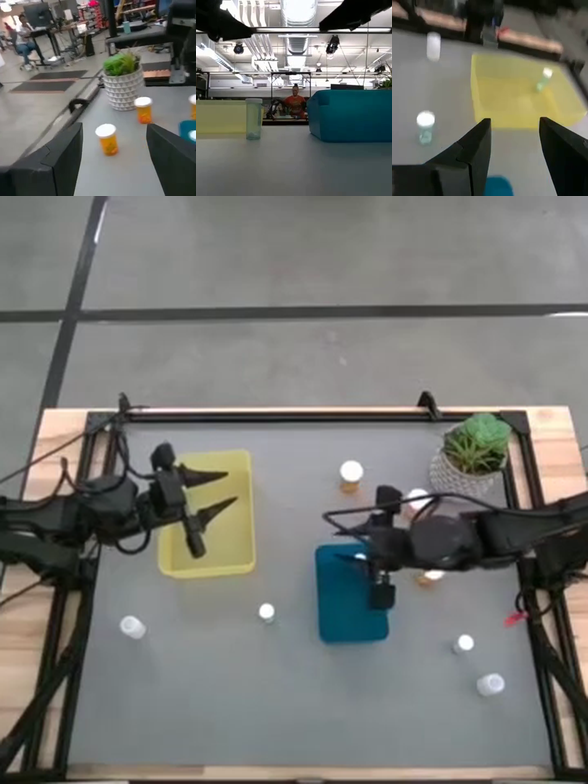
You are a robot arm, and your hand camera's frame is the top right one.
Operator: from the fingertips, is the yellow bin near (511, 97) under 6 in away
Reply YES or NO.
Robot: NO
